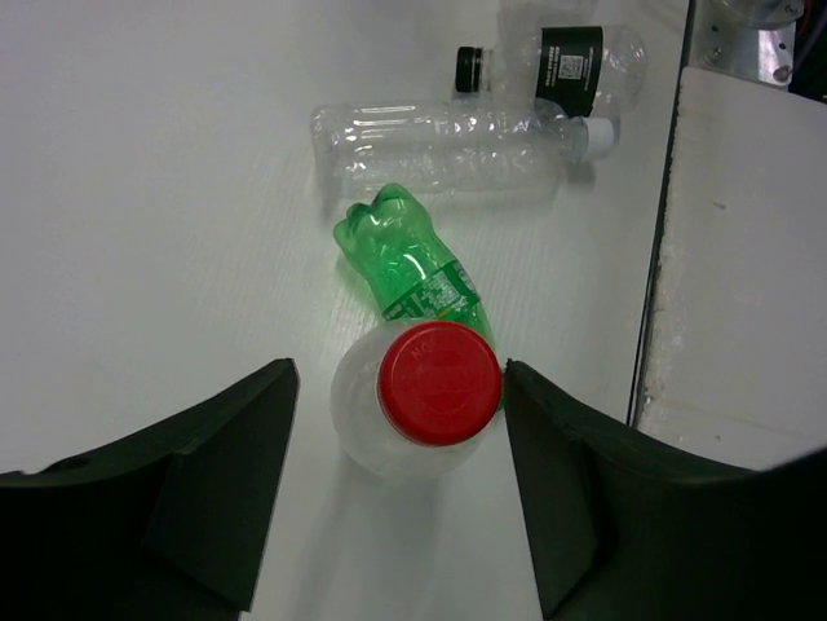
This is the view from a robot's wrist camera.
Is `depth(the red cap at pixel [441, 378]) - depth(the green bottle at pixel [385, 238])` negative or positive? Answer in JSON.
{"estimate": "negative"}

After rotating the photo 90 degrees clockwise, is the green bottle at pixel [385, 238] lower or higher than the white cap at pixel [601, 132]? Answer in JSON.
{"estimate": "higher"}

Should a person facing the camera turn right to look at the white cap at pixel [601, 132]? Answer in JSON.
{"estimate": "no"}

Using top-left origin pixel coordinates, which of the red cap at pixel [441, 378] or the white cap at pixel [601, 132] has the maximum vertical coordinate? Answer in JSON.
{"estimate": "the red cap"}

